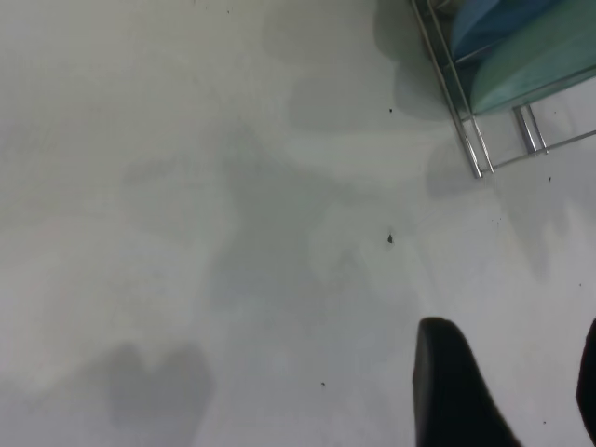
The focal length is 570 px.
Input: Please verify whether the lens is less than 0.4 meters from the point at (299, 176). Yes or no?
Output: Yes
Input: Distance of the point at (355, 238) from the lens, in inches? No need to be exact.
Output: 11 inches
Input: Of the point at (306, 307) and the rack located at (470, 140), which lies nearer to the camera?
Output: The point at (306, 307)
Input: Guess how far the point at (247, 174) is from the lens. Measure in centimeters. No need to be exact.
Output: 25 centimeters
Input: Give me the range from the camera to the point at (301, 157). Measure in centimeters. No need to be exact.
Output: 27 centimeters
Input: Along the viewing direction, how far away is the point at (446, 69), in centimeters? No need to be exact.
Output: 36 centimeters
